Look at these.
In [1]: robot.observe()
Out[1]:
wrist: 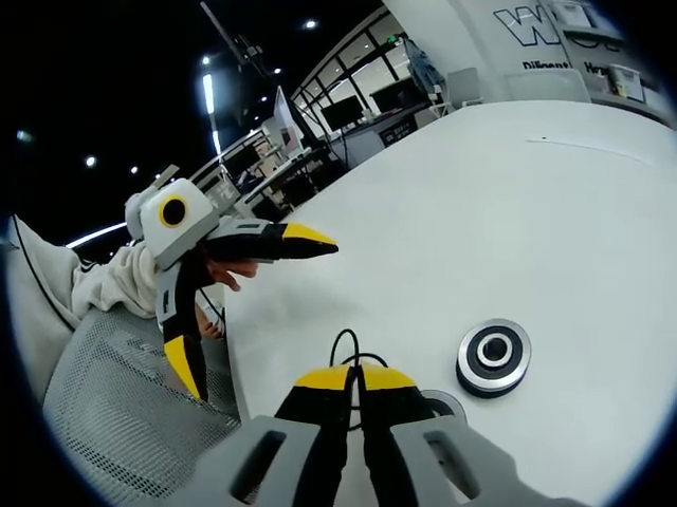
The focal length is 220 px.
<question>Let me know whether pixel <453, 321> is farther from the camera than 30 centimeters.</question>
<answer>No.</answer>
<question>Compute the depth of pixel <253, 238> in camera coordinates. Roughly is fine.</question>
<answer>18 centimeters.</answer>
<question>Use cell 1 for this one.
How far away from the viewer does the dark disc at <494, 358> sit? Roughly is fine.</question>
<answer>9 centimeters.</answer>
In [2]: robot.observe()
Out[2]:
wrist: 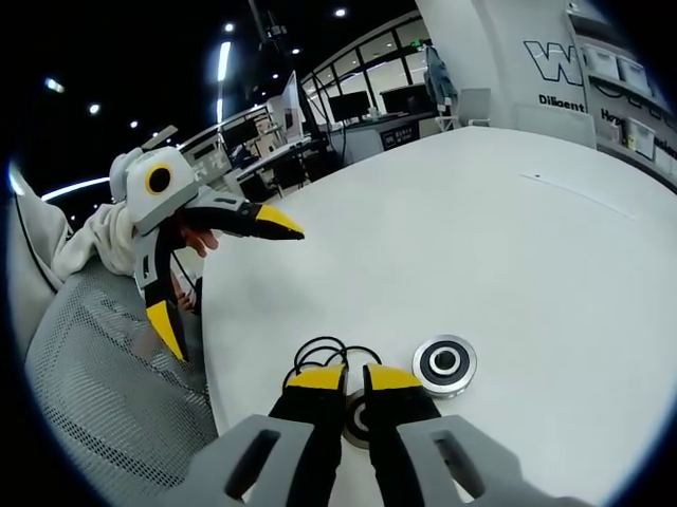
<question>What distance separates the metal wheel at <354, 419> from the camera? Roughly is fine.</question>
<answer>10 centimeters.</answer>
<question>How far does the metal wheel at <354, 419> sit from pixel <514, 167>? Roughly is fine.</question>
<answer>50 centimeters.</answer>
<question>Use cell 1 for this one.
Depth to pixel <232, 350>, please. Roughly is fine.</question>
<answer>23 centimeters.</answer>
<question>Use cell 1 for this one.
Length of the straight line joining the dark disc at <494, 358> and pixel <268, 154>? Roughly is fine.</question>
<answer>450 centimeters.</answer>
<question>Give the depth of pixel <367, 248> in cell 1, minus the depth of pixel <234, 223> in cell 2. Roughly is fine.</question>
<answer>6 centimeters.</answer>
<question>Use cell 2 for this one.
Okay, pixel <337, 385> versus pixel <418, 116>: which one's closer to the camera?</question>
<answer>Pixel <337, 385>.</answer>
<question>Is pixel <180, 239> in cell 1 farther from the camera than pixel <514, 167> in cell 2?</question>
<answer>No.</answer>
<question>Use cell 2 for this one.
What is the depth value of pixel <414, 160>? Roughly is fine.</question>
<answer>51 centimeters.</answer>
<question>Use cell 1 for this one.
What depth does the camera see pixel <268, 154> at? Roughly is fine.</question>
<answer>375 centimeters.</answer>
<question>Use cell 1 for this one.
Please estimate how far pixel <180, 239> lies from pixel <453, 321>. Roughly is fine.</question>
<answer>23 centimeters.</answer>
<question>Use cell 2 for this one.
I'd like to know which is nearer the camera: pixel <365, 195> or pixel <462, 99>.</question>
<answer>Pixel <365, 195>.</answer>
